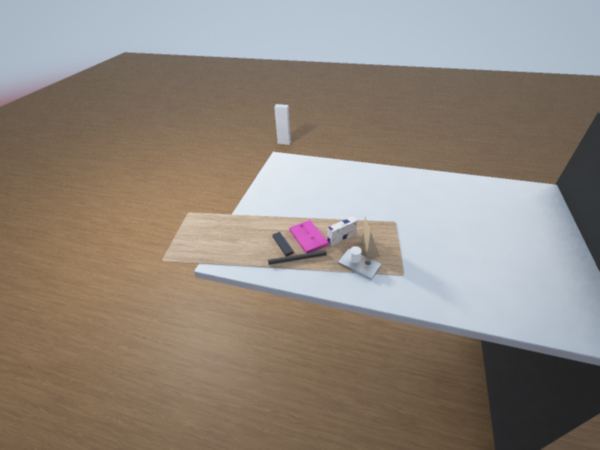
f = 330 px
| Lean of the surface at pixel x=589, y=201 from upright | 0 deg |
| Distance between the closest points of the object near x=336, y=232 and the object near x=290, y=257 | 3 cm |
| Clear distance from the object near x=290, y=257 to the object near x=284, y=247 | 1 cm |
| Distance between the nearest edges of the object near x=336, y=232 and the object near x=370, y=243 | 3 cm |
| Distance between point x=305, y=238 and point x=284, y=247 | 7 cm |
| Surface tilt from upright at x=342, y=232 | 1 deg |
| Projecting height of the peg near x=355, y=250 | 3 cm |
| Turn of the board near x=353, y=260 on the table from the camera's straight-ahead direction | 53 deg |
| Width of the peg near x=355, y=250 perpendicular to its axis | 3 cm |
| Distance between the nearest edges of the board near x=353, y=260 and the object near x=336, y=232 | 4 cm |
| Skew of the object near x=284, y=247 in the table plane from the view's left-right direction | 62 deg |
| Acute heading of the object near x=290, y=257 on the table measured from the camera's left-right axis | 11 deg |
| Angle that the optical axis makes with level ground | 42 deg |
